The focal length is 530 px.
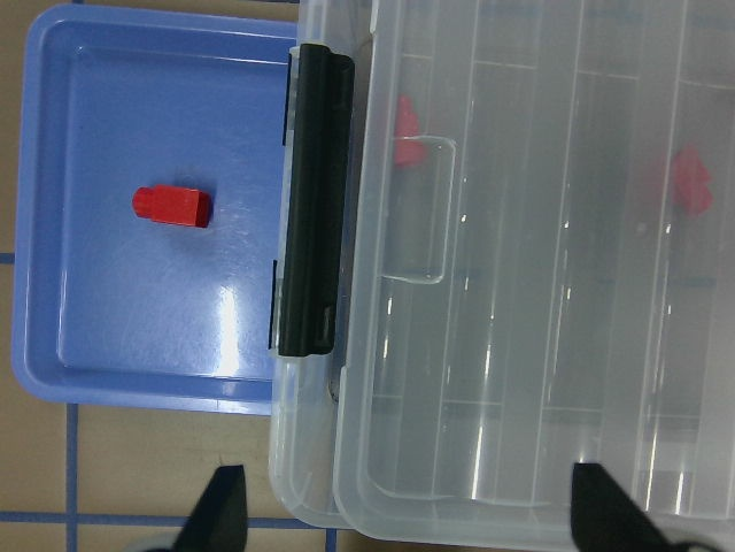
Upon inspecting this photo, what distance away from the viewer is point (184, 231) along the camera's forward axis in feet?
1.562

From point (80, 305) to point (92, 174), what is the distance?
0.117 metres

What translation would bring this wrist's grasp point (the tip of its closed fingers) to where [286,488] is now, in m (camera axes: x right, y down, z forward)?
(-0.062, 0.066, 0.150)

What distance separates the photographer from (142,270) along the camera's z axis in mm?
476

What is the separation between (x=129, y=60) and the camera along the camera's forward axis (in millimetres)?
465

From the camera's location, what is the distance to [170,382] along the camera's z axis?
0.472 metres

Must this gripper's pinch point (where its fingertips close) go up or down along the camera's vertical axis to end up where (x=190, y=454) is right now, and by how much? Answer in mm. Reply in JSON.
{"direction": "down", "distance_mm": 106}

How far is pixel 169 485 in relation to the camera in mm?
487

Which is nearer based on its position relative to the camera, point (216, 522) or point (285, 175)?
point (216, 522)

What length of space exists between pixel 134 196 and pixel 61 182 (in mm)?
74

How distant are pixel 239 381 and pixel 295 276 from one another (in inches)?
8.48

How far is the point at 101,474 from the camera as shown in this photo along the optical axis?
1.589ft

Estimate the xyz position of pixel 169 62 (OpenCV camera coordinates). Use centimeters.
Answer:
(-17.8, -18.7, 46.7)

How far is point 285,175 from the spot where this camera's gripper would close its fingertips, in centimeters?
20.6

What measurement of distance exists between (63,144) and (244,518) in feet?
1.432

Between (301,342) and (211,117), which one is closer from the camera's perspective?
(301,342)

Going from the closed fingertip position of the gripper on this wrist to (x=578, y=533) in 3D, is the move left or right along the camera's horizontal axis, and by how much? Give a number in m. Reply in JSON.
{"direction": "right", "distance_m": 0.043}

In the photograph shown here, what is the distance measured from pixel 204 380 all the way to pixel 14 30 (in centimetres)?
34.9

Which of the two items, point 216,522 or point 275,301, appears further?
point 275,301

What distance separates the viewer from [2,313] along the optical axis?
1.553ft

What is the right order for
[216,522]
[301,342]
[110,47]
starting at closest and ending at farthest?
1. [216,522]
2. [301,342]
3. [110,47]

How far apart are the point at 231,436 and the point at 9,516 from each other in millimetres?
217

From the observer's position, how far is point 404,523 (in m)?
0.306

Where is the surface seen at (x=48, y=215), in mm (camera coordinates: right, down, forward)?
(-279, -52, 456)

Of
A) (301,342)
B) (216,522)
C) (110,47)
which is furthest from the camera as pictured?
(110,47)

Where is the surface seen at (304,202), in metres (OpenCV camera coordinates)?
(-0.039, -0.042, 0.304)

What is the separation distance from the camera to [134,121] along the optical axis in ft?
1.539
